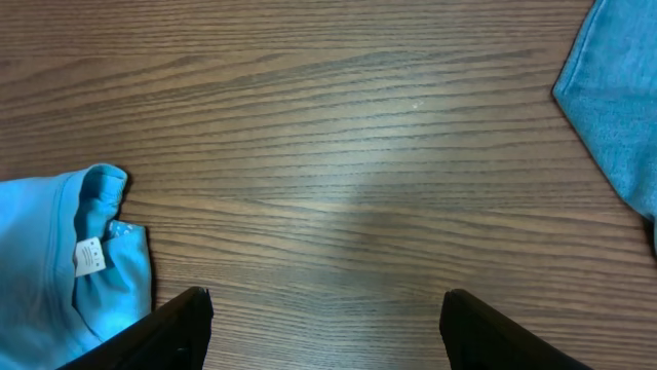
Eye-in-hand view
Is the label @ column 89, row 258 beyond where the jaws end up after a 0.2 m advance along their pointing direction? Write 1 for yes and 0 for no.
0
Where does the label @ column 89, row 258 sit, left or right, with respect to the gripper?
left
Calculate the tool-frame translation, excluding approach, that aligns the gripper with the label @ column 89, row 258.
left by 0.195 m / down by 0.098 m
